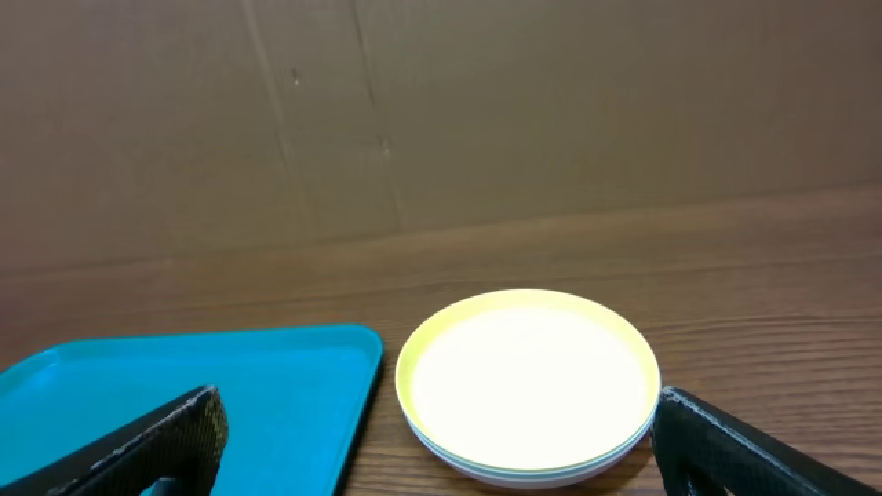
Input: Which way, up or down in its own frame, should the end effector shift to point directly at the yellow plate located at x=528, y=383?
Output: Down.
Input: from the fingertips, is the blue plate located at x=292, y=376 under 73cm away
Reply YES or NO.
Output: YES.
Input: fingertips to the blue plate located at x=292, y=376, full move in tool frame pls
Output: 13.0cm to the left, 19.8cm down, 23.9cm forward.
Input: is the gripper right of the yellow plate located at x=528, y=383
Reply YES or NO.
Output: NO.
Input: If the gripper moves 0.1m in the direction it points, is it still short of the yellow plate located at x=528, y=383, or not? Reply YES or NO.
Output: YES.
